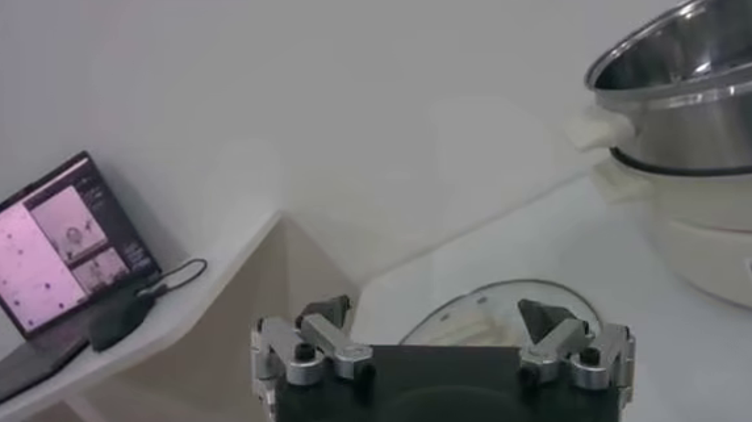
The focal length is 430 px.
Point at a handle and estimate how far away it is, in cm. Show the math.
Position in the image: (598, 129)
Opposite edges: (572, 141), (622, 116)
Size in the image = √((622 - 572)² + (141 - 116)²) = 56 px
Actual size ≈ 4.4 cm
Distance from the camera = focal length × actual size / size in the image = 430 × 4.4 / 56 = 33.8 cm
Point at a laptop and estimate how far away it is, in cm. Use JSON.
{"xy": [76, 259], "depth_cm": 79.6}
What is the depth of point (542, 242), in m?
0.632
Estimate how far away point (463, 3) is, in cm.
65.1
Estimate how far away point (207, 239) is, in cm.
81.6
